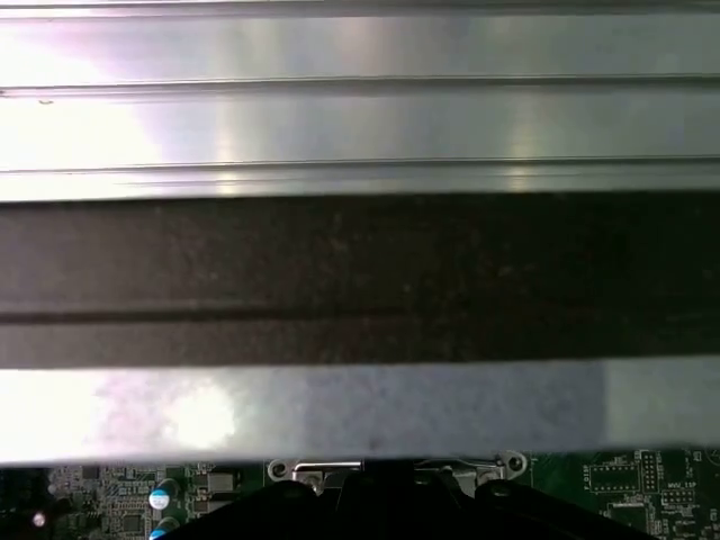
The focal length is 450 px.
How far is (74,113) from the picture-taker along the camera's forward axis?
21.0cm

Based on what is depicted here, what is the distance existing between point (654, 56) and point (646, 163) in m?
0.049

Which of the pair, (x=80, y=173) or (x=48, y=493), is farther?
(x=80, y=173)

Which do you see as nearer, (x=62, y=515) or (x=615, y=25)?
(x=62, y=515)

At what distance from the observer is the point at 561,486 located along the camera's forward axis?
178mm

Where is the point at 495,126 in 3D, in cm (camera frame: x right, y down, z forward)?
(6.5, -7.1, 21.1)

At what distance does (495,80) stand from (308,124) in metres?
0.090

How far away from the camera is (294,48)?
204 mm

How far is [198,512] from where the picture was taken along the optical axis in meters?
0.174

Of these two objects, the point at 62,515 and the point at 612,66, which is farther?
the point at 612,66

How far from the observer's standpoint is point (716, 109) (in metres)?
0.208

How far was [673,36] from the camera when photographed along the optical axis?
0.205 meters

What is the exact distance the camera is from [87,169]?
0.696 feet

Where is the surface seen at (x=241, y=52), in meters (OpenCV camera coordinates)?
(-0.055, -0.103, 0.203)

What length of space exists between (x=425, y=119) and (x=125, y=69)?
0.144 m

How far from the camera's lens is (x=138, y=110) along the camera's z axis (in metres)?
0.210

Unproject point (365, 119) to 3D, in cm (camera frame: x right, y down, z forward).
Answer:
(0.2, -7.3, 20.9)

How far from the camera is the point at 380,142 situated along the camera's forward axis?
212 millimetres

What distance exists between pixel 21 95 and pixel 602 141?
0.278m

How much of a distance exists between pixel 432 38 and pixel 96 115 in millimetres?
163

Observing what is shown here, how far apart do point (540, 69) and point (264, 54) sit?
12.8cm
